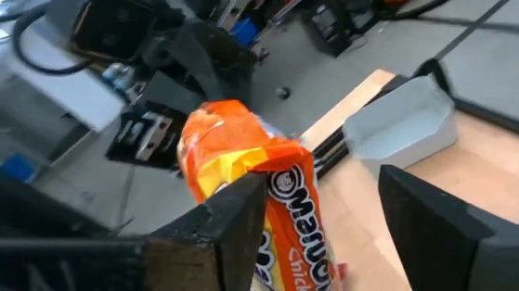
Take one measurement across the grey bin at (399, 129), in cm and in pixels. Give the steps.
True span ≈ 15.1 cm
Edges: (386, 95), (418, 160)
Span in the image = sqrt((418 - 386)^2 + (160 - 95)^2) = 72 px
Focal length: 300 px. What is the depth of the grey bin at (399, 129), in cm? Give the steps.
Depth = focal length * true span / span in the image = 300 * 15.1 / 72 = 62.9 cm
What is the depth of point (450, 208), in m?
0.07
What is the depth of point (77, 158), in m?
5.05
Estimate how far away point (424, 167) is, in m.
0.56
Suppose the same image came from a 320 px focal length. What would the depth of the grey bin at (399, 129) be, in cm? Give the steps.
Depth = focal length * true span / span in the image = 320 * 15.1 / 72 = 67.1 cm
